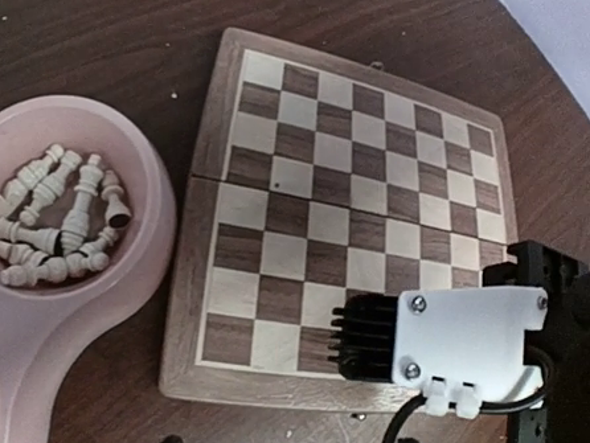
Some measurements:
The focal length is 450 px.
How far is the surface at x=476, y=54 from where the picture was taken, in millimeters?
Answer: 486 millimeters
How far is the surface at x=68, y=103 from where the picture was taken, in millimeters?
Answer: 253 millimeters
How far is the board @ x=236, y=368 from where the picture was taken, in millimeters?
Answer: 261 millimeters
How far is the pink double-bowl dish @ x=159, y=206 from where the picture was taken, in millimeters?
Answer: 253 millimeters
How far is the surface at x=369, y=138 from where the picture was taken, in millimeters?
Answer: 352 millimeters
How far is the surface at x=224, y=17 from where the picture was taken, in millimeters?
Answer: 378 millimeters
